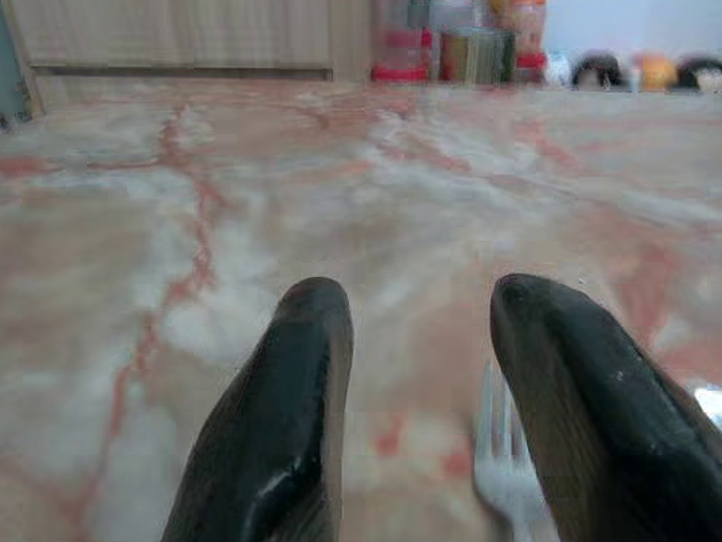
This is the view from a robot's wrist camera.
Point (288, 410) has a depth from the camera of 0.063 m.
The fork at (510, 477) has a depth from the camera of 0.163 m.
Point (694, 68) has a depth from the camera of 1.163 m.
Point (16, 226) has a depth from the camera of 0.330 m.
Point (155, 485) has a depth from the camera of 0.167 m.
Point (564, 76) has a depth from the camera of 1.191 m.
